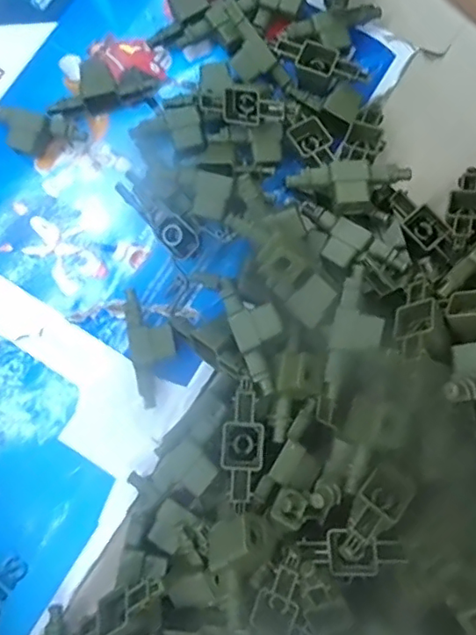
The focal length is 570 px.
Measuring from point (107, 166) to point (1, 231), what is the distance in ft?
0.252

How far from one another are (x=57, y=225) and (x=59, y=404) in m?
0.110

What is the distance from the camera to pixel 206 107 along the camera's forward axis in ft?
1.104

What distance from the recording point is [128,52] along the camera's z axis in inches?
14.64

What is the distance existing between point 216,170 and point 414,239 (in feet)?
0.395

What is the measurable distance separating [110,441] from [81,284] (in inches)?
3.76

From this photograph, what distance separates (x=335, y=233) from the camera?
311mm

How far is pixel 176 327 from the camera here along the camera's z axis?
0.328 m

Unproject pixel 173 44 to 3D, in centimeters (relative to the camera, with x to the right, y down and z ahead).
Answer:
(-4.2, -17.7, 36.3)

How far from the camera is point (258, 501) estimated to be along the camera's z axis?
287 mm

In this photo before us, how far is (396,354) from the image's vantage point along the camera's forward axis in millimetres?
259

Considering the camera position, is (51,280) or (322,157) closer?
(322,157)

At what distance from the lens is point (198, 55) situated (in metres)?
0.367

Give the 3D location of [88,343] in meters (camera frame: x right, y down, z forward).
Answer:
(-0.089, 0.015, 0.345)

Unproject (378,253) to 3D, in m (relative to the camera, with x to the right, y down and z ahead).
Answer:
(0.077, -0.035, 0.306)

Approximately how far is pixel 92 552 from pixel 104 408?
0.258ft

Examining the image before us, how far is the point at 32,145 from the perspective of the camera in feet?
1.148

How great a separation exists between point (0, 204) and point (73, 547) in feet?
0.689

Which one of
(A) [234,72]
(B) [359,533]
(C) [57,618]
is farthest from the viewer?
(A) [234,72]

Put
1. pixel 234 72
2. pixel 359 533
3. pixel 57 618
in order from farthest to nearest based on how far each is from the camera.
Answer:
pixel 234 72 → pixel 57 618 → pixel 359 533

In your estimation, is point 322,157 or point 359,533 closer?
point 359,533

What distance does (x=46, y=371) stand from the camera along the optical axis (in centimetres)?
34.5

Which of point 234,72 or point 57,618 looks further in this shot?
point 234,72
